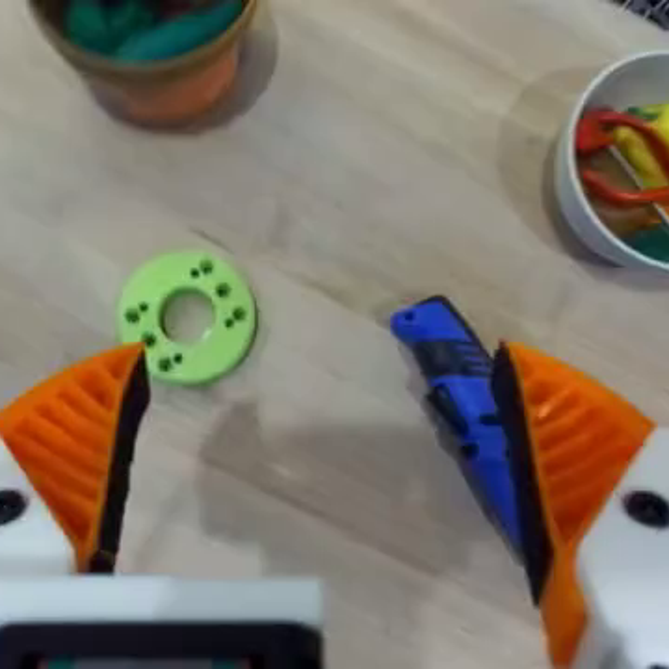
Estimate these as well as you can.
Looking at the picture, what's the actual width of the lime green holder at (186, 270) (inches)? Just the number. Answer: 3.5
